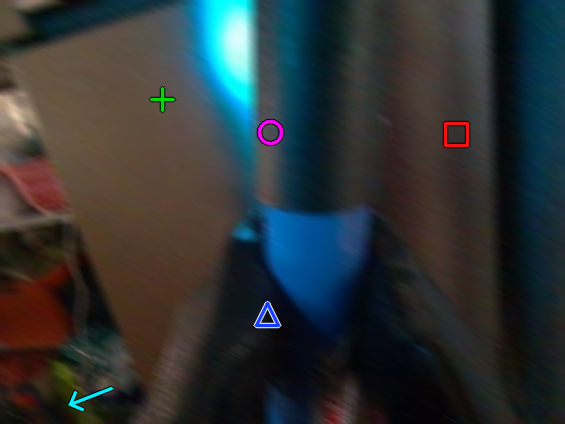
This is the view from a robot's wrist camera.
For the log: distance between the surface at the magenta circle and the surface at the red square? 36.1 centimetres
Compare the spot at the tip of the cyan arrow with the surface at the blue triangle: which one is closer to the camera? The surface at the blue triangle
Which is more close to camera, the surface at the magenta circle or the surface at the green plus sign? The surface at the magenta circle
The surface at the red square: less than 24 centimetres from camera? No
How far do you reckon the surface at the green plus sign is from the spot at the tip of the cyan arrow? 96.0 centimetres
